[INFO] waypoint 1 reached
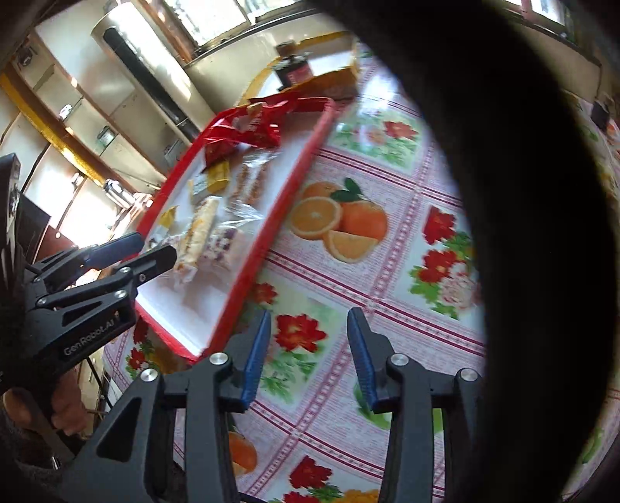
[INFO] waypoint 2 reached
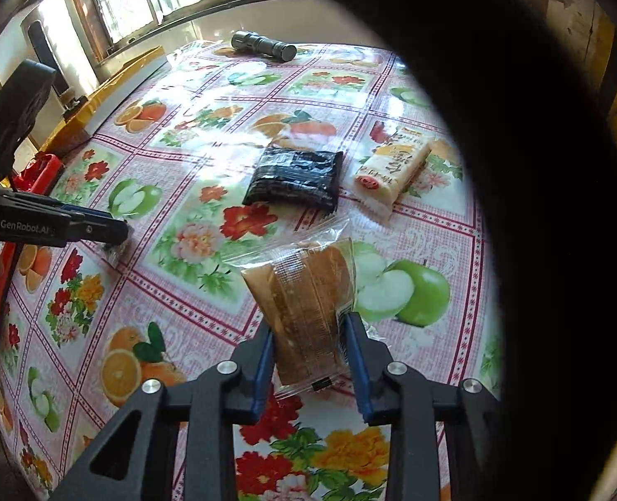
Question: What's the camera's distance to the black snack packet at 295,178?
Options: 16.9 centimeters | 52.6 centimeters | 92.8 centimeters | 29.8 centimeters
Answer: 16.9 centimeters

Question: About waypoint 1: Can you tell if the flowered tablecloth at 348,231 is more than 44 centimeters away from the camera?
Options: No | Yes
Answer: No

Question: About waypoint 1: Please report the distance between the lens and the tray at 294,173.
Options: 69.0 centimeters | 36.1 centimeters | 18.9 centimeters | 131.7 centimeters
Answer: 18.9 centimeters

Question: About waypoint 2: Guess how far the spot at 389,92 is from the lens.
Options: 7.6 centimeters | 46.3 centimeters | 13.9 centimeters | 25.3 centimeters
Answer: 25.3 centimeters

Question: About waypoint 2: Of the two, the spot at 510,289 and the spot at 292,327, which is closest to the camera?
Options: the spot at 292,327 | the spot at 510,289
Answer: the spot at 292,327

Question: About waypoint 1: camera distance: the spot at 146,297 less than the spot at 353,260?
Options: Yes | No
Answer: No

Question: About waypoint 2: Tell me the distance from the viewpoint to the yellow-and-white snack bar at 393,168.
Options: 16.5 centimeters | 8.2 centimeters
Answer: 16.5 centimeters

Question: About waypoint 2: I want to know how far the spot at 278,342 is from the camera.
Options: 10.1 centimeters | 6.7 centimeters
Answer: 10.1 centimeters

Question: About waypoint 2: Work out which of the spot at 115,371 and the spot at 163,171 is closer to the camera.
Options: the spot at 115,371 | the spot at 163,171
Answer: the spot at 115,371

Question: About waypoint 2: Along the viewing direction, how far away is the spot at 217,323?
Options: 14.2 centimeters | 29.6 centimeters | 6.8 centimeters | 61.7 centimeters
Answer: 14.2 centimeters

